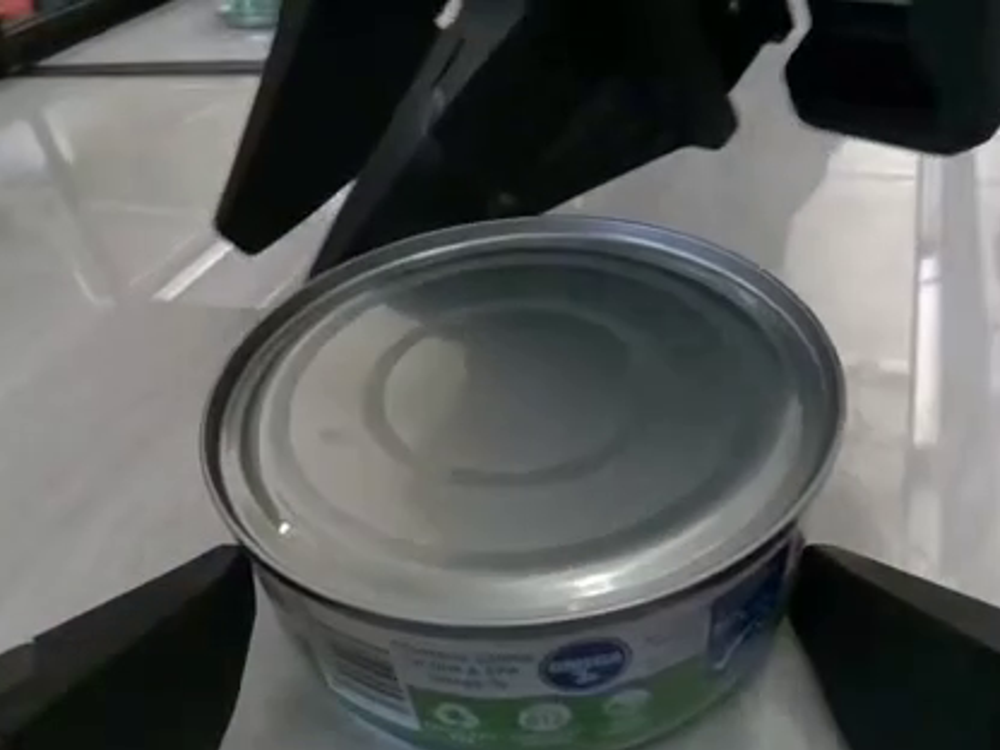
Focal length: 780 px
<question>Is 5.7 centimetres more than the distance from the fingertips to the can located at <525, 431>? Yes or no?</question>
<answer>yes</answer>
